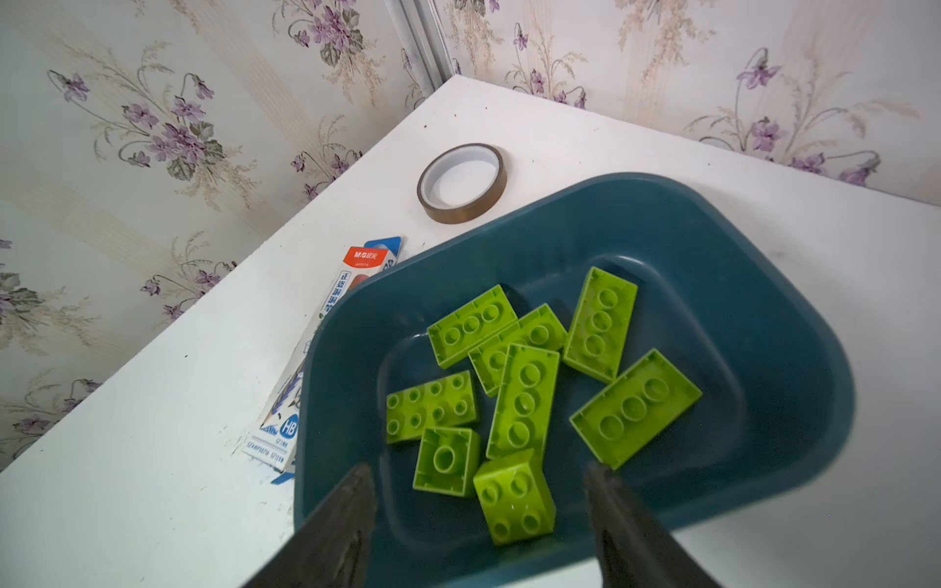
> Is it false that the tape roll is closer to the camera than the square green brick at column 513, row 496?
Yes.
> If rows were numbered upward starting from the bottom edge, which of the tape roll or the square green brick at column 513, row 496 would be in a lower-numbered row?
The square green brick.
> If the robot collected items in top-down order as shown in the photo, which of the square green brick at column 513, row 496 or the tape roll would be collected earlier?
The tape roll.
